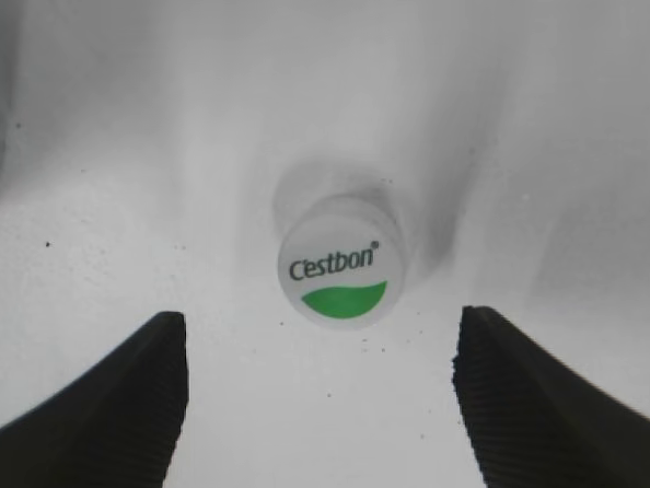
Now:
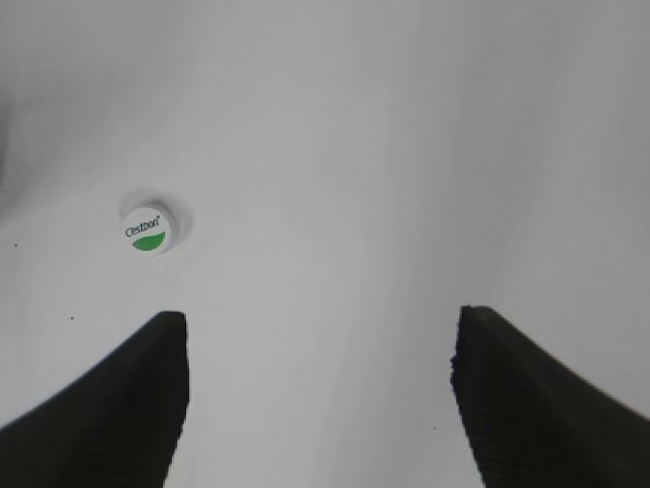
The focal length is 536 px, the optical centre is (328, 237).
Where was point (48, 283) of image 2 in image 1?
[113, 329]
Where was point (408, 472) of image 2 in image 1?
out of view
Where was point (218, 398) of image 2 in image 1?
out of view
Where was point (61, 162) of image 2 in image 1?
[142, 67]
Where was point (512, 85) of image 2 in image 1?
out of view
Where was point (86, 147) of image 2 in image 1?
[206, 32]
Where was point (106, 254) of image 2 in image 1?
[236, 292]
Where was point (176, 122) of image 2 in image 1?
out of view
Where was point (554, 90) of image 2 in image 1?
out of view
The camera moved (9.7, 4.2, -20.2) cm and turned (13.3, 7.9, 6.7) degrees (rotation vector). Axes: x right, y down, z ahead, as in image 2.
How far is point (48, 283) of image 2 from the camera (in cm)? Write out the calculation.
Match in image 1: (113, 329)
Lens distortion: small
Corrected for the turn = (113, 329) rotated by (-13.3, -7.9, -6.7) degrees = (22, 511)
Shift in y = 511 - 283 = 228 px
Pixels from centre = 511 - 237 = 274 px
Depth = (focal length × move down - pixels from centre × move ahead) / shift = (536 × 4.2 - 274 × (-20.2)) / 228 = (2251.2 - (-5534.8)) / 228 = 7786 / 228 = 34.1 cm
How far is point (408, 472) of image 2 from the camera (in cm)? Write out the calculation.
Match in image 1: out of view, so can't triangulate
Depth by eye ≈ 34.7 cm
